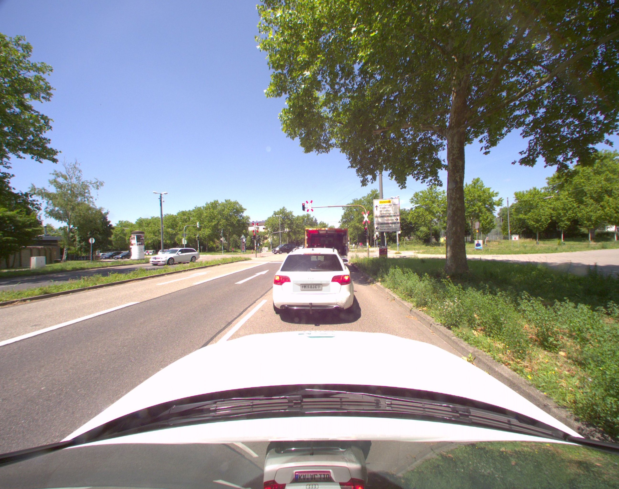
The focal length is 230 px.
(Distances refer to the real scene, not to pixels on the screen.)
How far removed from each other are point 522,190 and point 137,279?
66764mm

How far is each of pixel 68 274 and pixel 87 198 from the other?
2627 centimetres

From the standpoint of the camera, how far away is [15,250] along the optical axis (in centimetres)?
2163

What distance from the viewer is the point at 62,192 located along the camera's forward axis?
29633 millimetres

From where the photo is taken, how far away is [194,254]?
893 inches

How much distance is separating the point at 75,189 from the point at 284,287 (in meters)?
41.3

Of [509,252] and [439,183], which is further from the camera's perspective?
[509,252]

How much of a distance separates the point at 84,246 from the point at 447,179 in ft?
150

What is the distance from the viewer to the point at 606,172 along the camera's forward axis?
38664 mm

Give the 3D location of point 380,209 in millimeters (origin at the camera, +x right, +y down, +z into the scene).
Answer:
(5274, -2648, 18430)

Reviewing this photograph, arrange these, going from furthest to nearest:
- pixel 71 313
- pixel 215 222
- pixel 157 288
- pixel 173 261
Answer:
pixel 215 222, pixel 173 261, pixel 157 288, pixel 71 313

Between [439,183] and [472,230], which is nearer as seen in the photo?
[439,183]

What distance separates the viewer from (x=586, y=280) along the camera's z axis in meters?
6.61

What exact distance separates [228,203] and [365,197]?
4016 centimetres

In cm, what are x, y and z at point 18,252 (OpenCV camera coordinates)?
(-2787, 88, 2188)

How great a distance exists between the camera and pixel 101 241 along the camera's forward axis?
34973 mm

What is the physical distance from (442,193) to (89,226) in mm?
62729

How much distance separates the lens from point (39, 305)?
20.8 ft

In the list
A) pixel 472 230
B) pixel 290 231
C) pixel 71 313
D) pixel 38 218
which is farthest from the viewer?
pixel 290 231

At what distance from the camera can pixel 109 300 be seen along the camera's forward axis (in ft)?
21.9

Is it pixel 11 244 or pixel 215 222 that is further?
pixel 215 222

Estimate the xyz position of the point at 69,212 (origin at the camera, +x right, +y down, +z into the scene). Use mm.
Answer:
(-32427, -4014, 30775)

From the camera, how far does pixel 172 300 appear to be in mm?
6488
